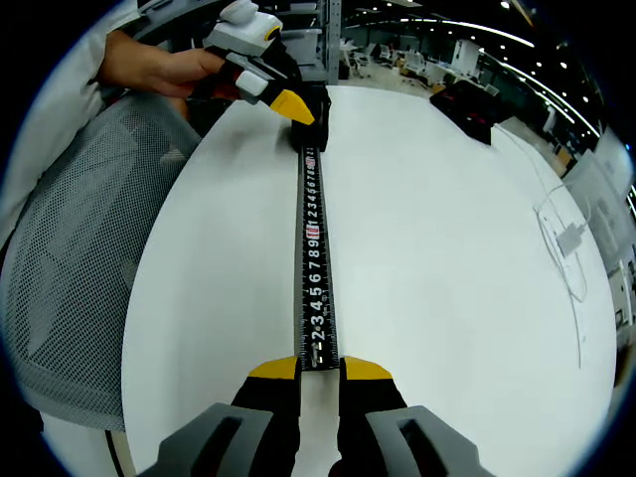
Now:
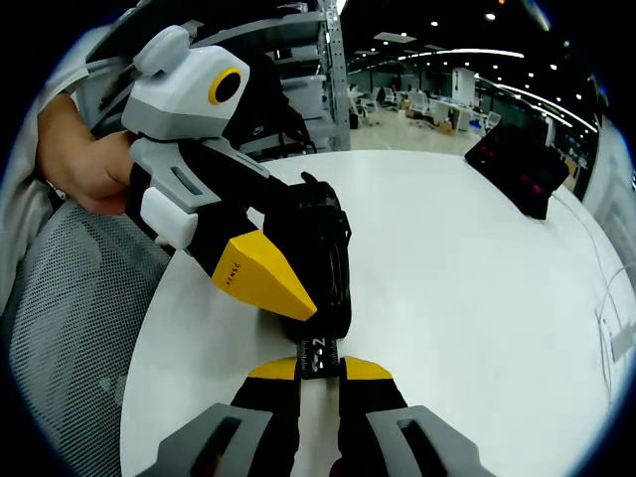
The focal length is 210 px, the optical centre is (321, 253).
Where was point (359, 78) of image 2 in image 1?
[356, 32]
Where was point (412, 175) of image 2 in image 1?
[380, 102]
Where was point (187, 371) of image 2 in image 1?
[223, 179]
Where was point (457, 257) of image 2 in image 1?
[399, 137]
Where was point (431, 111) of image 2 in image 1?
[426, 73]
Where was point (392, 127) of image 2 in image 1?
[383, 81]
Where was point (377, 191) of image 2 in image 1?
[351, 106]
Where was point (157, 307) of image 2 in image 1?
[196, 160]
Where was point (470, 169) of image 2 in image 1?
[433, 108]
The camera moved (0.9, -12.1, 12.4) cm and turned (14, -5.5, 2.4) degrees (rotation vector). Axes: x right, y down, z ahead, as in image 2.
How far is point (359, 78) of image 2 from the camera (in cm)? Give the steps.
Same point in image 1: (356, 32)
Lens distortion: too large to triangulate
Depth by eye ≈ 369.4 cm
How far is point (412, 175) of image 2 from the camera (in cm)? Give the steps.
Same point in image 1: (380, 102)
Lens distortion: too large to triangulate
Depth by eye ≈ 30.3 cm
